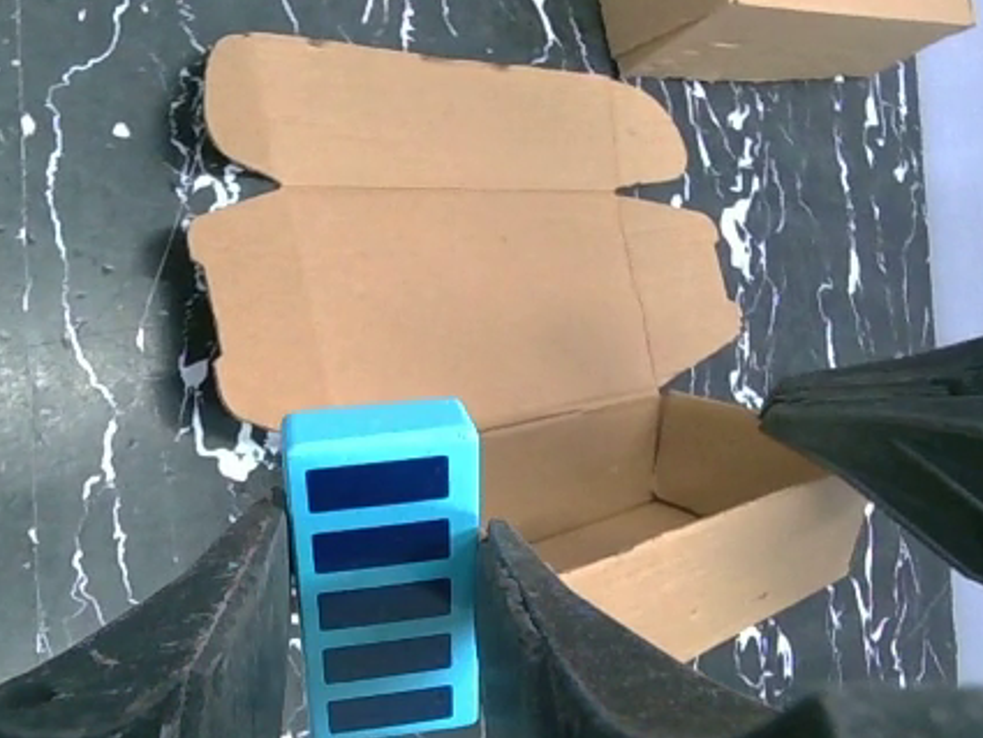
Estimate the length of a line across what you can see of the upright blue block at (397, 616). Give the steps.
Actual size: about 5.6 cm
Opposite edges: (376, 405), (409, 734)
Size in pixels = sqrt((409 - 376)^2 + (734 - 405)^2) = 331 px
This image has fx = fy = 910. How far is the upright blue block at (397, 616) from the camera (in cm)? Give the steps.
Depth = focal length * actual size / size in pixels = 910 * 5.6 / 331 = 15.4 cm
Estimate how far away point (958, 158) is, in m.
0.639
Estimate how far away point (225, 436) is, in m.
0.281
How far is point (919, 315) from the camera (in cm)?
59.5
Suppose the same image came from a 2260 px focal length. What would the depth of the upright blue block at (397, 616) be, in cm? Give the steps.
Depth = focal length * actual size / size in pixels = 2260 * 5.6 / 331 = 38.2 cm
